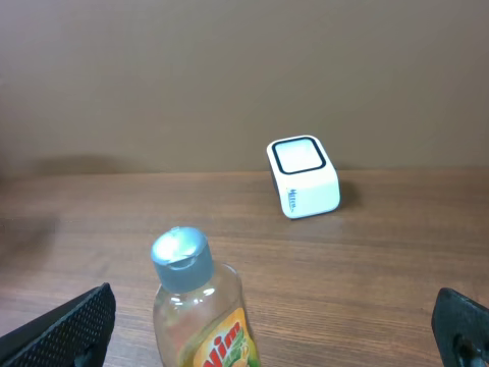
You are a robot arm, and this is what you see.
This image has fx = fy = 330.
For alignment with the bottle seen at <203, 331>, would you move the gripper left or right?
left
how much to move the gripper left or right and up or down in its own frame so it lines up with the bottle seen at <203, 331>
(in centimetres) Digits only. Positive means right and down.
(-4.0, 8.3)
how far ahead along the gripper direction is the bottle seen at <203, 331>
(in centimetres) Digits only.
6.2
